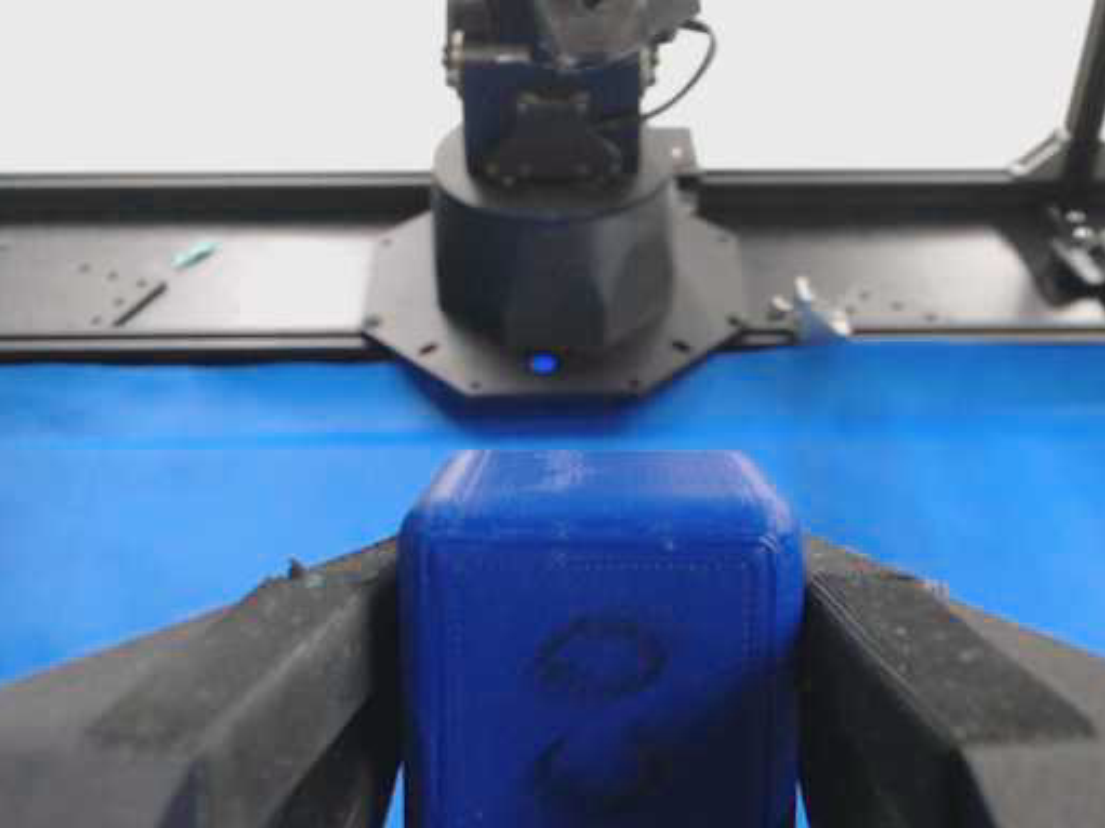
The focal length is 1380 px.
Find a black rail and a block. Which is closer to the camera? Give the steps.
Black rail: at (141, 303), depth ≈ 75.2 cm
Block: at (597, 671), depth ≈ 13.3 cm
Depths: 13.3 < 75.2
Answer: block
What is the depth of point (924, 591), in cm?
13.3
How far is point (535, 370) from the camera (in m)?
0.669
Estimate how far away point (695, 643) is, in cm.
13.2
